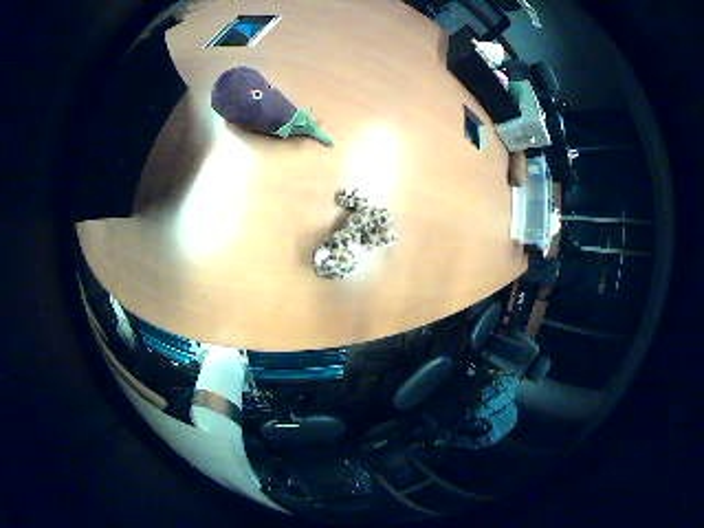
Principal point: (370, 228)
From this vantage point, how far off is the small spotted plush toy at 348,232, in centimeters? 24.6 cm
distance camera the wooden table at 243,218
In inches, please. 8.6 in
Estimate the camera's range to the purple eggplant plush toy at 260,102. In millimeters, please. 155 mm
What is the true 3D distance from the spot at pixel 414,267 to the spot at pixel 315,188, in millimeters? 274 mm
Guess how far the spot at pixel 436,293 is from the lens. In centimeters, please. 40.8 cm
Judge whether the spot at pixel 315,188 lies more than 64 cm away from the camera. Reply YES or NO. NO
